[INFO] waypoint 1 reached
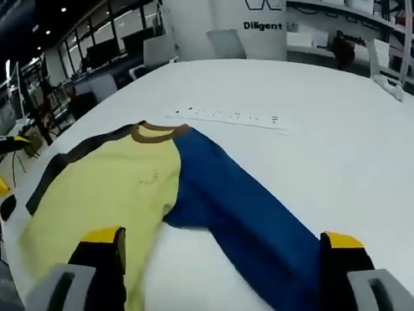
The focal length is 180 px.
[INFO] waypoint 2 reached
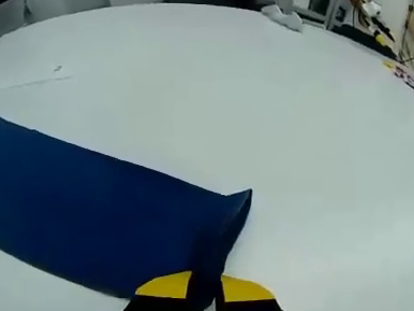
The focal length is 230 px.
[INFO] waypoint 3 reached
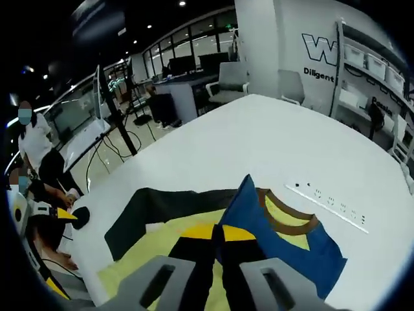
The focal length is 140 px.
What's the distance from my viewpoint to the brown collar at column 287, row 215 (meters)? approximately 0.230 m
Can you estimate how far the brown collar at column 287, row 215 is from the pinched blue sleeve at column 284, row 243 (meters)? approximately 0.059 m
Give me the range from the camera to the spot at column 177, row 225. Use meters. approximately 0.245 m
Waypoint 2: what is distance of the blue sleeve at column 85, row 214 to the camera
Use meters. approximately 0.137 m
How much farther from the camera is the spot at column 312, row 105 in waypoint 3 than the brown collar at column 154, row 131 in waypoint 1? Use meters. 1.326 m
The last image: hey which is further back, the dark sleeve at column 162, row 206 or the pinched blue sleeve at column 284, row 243 the dark sleeve
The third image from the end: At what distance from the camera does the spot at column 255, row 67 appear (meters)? approximately 0.660 m
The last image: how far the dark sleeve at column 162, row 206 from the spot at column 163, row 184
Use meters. approximately 0.072 m
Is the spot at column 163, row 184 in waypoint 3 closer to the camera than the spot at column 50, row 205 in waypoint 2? no
